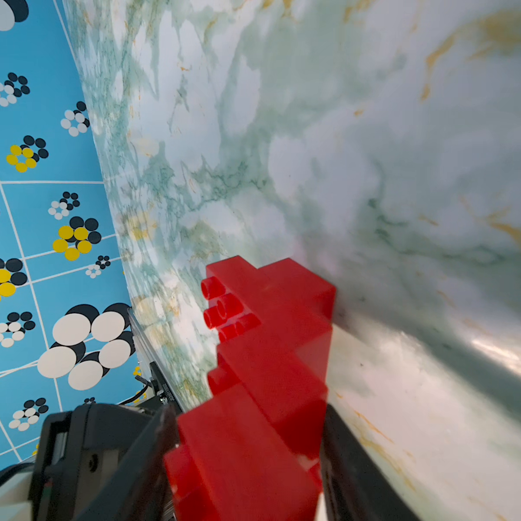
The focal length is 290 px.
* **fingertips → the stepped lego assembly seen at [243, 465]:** 3.5 centimeters
